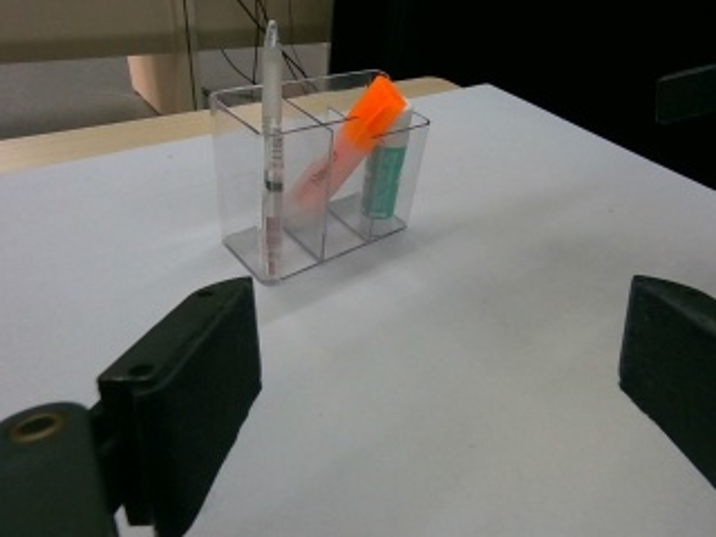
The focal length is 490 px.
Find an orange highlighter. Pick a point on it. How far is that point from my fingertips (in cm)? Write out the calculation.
Where the fingertips would meet: at (443, 300), depth ~ 11.4 cm
Orange highlighter: at (381, 104), depth ~ 28.5 cm
Forward = object depth - fingertip depth = 28.5 - 11.4 = 17.1 cm
Right of the fingertips ~ -2.2 cm
Down from the fingertips ~ -10.4 cm
Distance = sqrt(forward**2 + right**2 + down**2) = sqrt(17.1**2 + (-2.2)**2 + (-10.4)**2) = 20.1 cm
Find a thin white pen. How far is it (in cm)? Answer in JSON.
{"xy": [271, 59], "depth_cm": 27.9}
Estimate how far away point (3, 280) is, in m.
0.274
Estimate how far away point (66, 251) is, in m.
0.301
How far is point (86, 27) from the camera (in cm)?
138.1
